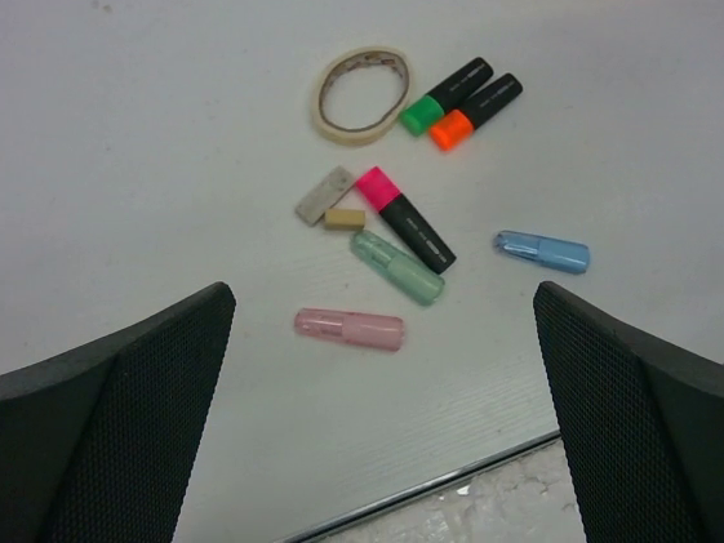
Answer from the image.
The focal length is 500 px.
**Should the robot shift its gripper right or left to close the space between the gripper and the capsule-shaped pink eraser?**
left

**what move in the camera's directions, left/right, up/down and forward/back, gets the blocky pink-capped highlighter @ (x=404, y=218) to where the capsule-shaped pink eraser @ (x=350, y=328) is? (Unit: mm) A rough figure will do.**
42 to the left / 86 down / 27 back

